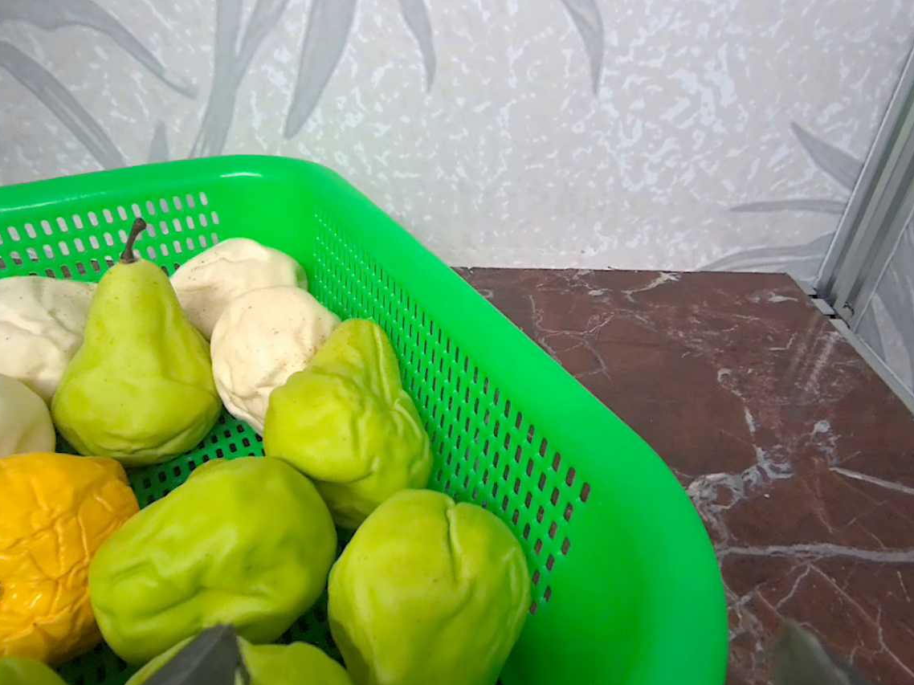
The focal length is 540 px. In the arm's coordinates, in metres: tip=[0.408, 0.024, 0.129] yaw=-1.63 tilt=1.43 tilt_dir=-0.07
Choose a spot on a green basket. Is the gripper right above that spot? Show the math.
Green basket: at (646, 524)
Spot straight below the gripper: below the image
Offset right in the image ≈ 0.038 m
Offset up in the image ≈ 0.042 m
Image right, in the arm's axes = (cos(yaw), sin(yaw)) = (cos(-1.63), sin(-1.63)) = (-0.059, -0.998)
Image up, in the arm's axes = (-sin(yaw), cos(yaw)) = (0.998, -0.059)
Move = offset right · image right + offset up · image up = 0.038 · (-0.059, -0.998) + 0.042 · (0.998, -0.059) = (0.040, -0.040) m
New position = tip + move = (0.408, 0.024) + (0.040, -0.040) = (0.448, -0.016) m
Length of the move = √(0.040² + (-0.040)²) = 0.057 m
Lined up (within 0.02 m)? 0.057 ≥ 0.02, so no
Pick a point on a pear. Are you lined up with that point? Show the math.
Pear: at (423, 609)
Spot straight below the gripper: below the image
Offset right in the image ≈ -0.021 m
Offset up in the image ≈ 0.034 m
Image right, in the arm's axes = (cos(yaw), sin(yaw)) = (cos(-1.63), sin(-1.63)) = (-0.059, -0.998)
Image up, in the arm's axes = (-sin(yaw), cos(yaw)) = (0.998, -0.059)
Move = offset right · image right + offset up · image up = -0.021 · (-0.059, -0.998) + 0.034 · (0.998, -0.059) = (0.035, 0.019) m
New position = tip + move = (0.408, 0.024) + (0.035, 0.019) = (0.443, 0.043) m
Length of the move = √(0.035² + 0.019²) = 0.040 m
Lined up (within 0.02 m)? 0.040 ≥ 0.02, so no
